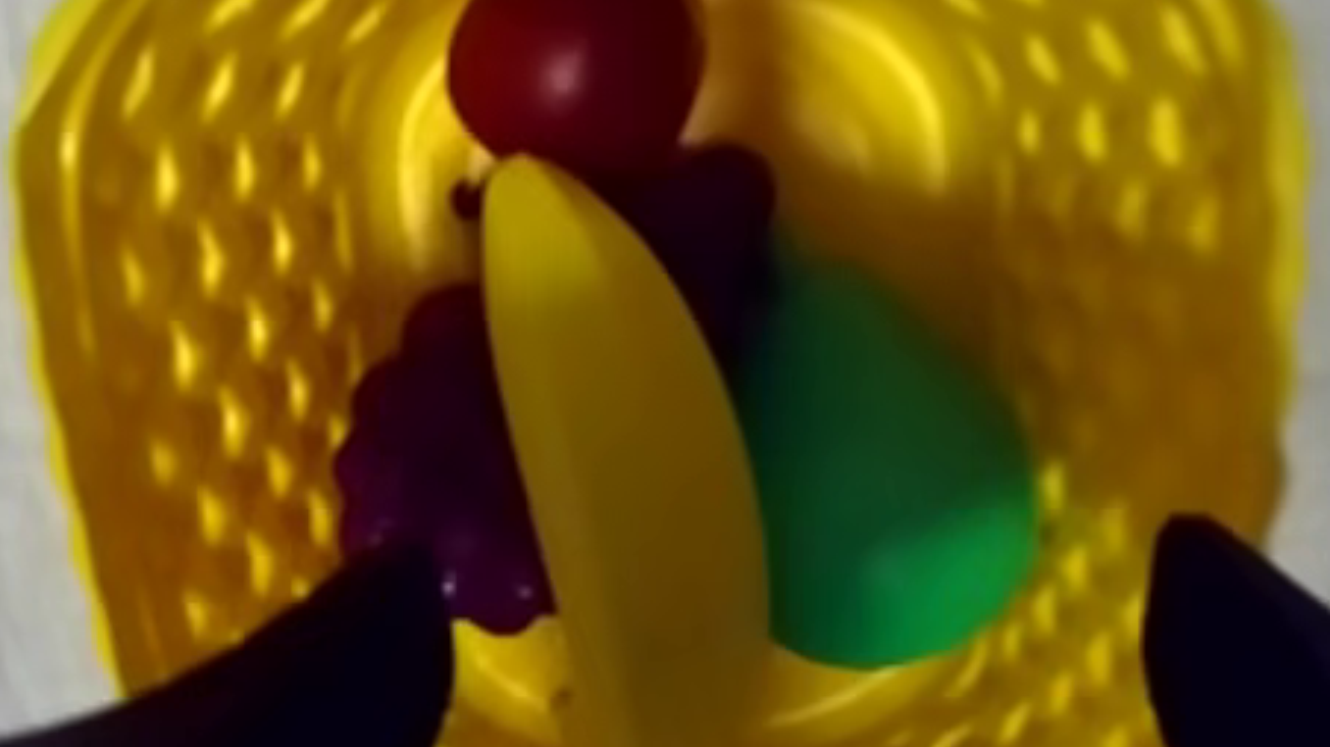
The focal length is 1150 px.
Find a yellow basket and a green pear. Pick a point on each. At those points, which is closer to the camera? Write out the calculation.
Yellow basket: pixel (204, 110), depth ≈ 16.4 cm
Green pear: pixel (895, 477), depth ≈ 20.8 cm
Depths: 16.4 < 20.8
Closer: yellow basket
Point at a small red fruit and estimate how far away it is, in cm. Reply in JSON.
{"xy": [575, 45], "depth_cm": 19.6}
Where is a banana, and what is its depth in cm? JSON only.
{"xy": [619, 524], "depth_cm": 16.6}
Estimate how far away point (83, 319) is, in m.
0.137
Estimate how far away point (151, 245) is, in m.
0.156
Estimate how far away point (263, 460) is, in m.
0.191
